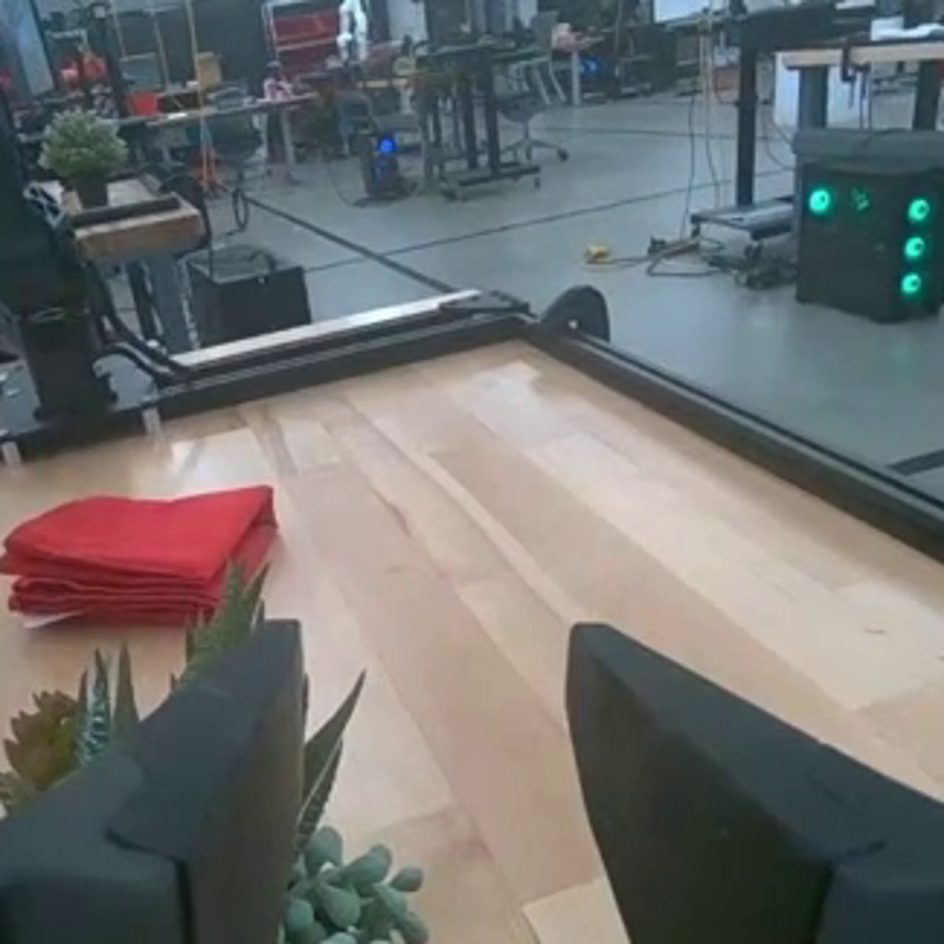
forward end effector travel left to the folded red cloth located at (143, 547) - 35.3 centimetres
L/R of the folded red cloth located at (143, 547) w.r.t. gripper - left
